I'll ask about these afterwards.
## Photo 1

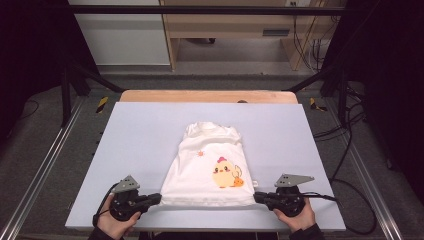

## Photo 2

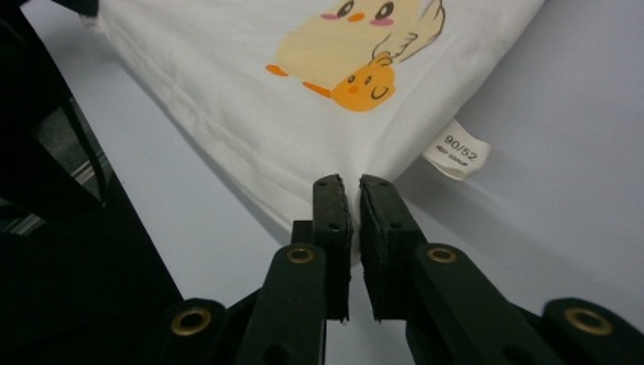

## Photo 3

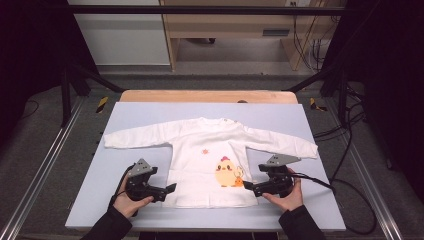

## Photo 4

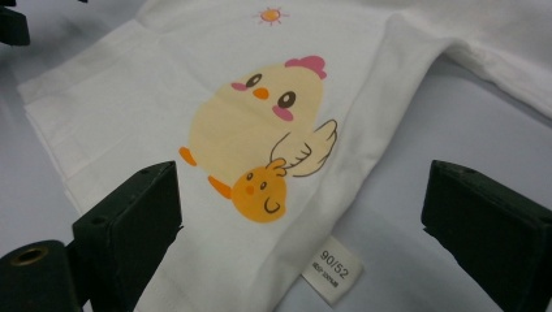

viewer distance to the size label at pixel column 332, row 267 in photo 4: 118 mm.
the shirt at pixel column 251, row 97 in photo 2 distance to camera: 168 mm.
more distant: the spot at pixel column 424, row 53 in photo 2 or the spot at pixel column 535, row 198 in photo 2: The spot at pixel column 424, row 53 in photo 2.
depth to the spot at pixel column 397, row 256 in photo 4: 117 mm.
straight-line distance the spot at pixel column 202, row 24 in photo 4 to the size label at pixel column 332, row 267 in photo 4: 221 mm.
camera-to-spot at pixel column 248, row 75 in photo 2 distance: 183 mm.
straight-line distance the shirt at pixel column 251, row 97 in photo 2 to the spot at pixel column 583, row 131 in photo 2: 154 mm.
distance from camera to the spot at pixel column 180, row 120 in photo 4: 187 mm.
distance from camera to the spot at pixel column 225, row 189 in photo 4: 150 mm.
